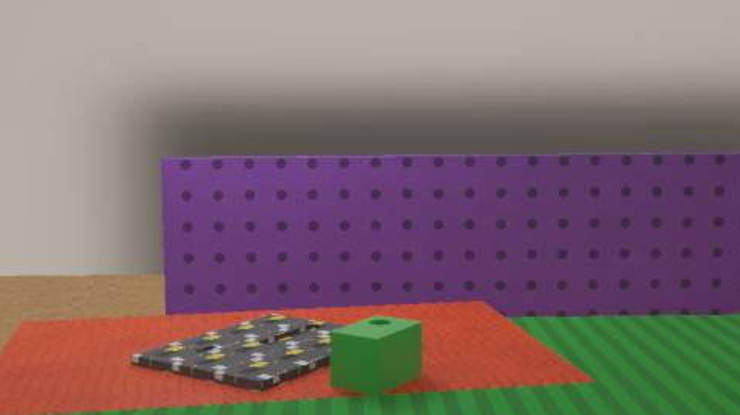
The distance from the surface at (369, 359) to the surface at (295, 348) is 14.3 centimetres.
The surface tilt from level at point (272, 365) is 0 deg.
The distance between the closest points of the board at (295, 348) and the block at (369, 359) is 4.1 centimetres.
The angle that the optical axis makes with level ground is 7 deg.
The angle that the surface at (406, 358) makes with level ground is 90 deg.
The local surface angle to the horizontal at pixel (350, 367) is 90 deg.
